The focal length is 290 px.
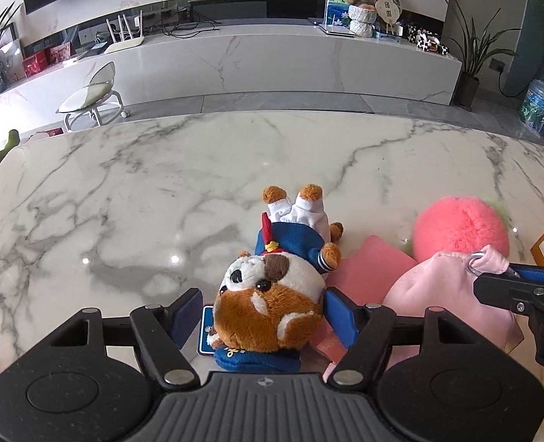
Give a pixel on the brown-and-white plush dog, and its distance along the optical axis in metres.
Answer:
(267, 295), 0.146 metres

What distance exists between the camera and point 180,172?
11.64 inches

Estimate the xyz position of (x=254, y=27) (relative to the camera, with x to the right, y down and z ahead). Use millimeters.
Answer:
(-78, -960, 1193)

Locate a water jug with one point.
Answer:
(538,105)

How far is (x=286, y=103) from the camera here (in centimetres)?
124.5

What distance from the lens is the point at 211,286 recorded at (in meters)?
0.21

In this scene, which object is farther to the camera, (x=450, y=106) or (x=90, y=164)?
(x=450, y=106)

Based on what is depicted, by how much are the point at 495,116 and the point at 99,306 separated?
2.23 meters

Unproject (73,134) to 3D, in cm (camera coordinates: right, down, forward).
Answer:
(-31.3, -13.9, 36.1)

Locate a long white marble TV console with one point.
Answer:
[263,59]

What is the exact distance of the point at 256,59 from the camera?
46.75 inches

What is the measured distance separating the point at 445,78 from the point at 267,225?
1.69m

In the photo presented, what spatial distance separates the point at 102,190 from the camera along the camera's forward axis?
276 millimetres

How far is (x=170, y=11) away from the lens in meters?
1.12

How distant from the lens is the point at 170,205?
263 mm

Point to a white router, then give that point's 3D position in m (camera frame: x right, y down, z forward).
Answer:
(124, 44), at (-0.708, -0.861, 1.069)

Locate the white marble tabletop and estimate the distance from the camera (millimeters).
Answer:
(116, 207), 261 millimeters

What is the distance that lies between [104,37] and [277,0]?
0.94 m

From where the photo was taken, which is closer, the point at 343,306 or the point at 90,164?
the point at 343,306

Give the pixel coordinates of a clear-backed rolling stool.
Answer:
(94, 95)

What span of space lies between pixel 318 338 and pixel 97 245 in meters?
0.21

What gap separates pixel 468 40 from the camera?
1159mm

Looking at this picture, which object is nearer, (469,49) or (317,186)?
(317,186)
